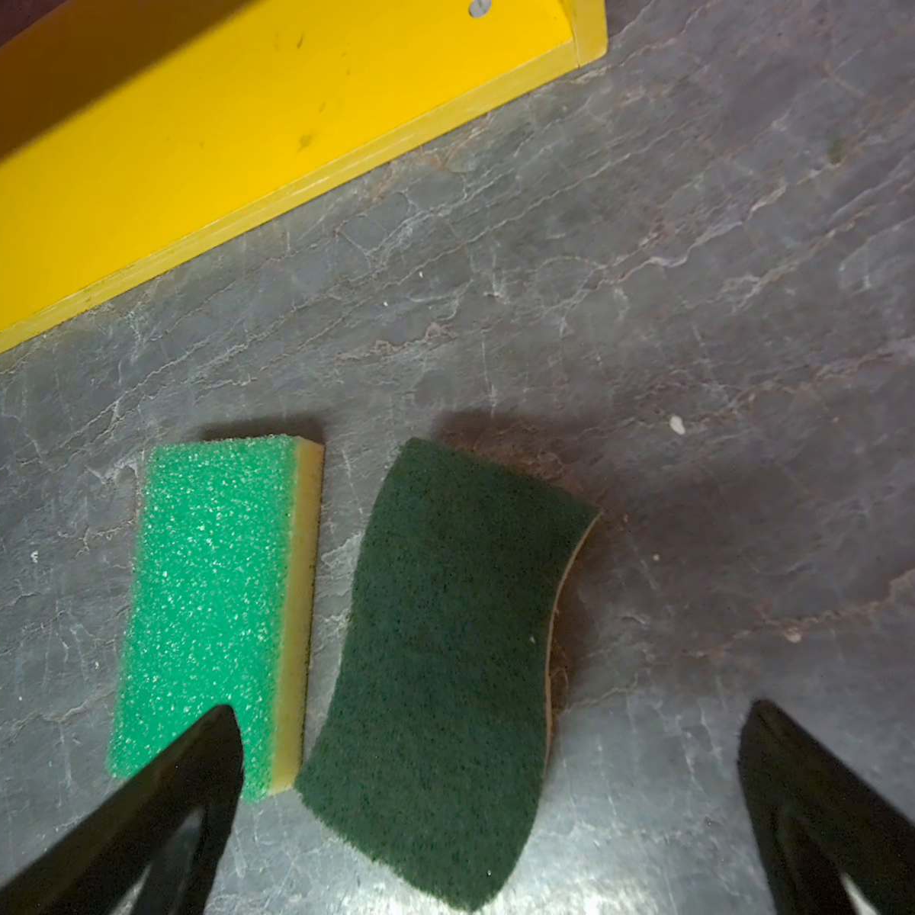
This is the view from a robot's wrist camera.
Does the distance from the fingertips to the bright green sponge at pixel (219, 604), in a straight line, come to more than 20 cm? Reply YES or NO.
NO
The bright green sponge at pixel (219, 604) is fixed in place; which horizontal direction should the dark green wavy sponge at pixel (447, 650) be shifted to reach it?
left
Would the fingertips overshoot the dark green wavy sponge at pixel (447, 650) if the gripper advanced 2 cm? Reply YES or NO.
NO
